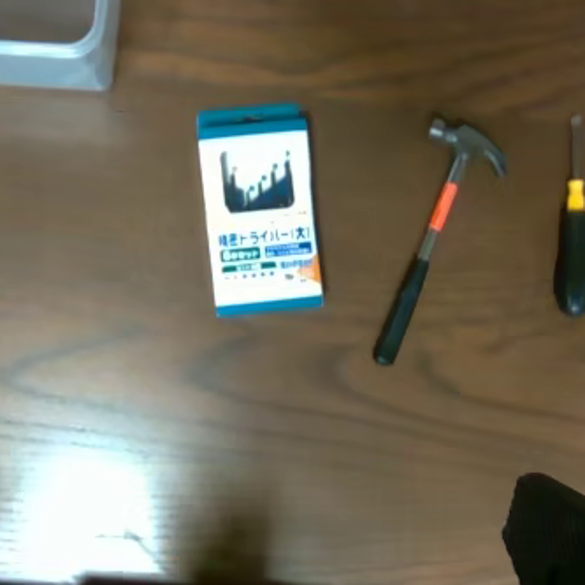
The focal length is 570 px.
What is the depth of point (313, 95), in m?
0.421
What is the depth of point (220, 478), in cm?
42.4
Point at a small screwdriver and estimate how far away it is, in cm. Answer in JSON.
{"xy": [573, 260], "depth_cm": 41.6}
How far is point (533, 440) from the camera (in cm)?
43.0
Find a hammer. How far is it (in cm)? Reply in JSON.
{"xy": [471, 144], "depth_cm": 41.8}
